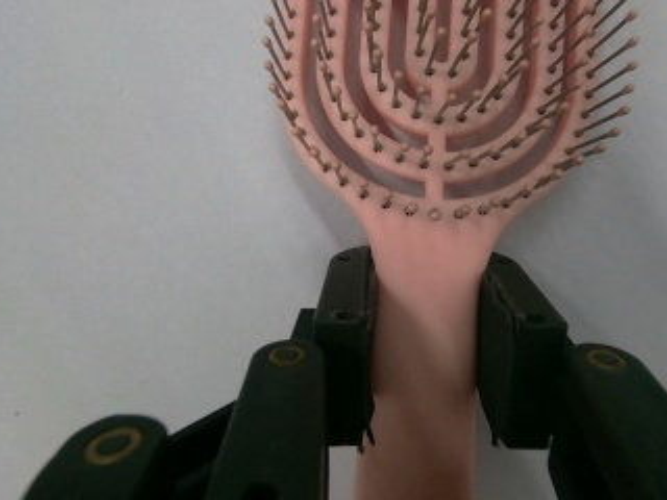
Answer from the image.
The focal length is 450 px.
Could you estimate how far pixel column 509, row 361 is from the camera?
Estimated at 0.069 metres.
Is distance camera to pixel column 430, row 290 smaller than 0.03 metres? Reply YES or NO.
NO
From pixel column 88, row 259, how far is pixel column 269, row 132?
The distance is about 0.054 metres.
